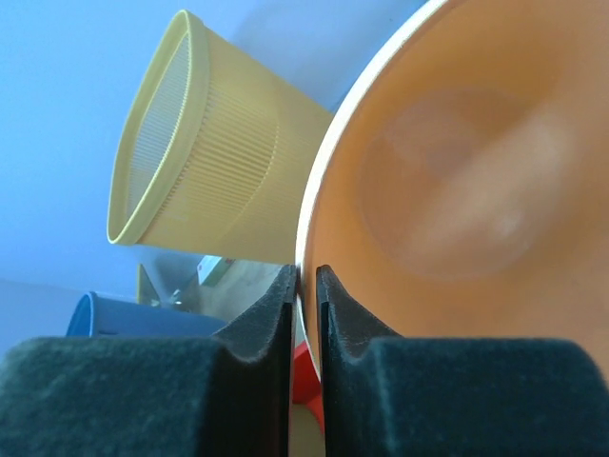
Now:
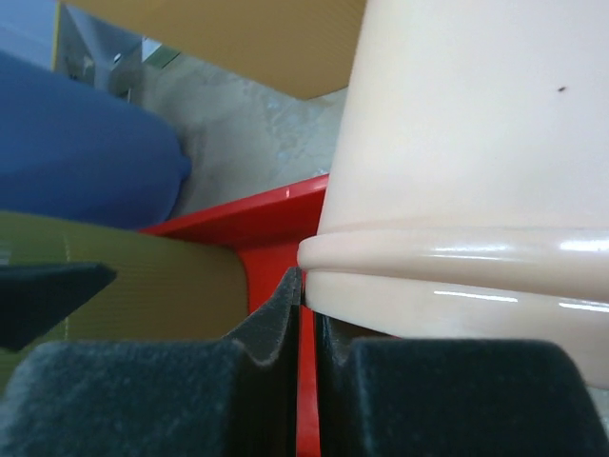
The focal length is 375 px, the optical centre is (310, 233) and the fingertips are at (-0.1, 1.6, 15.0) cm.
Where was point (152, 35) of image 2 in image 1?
[215, 252]
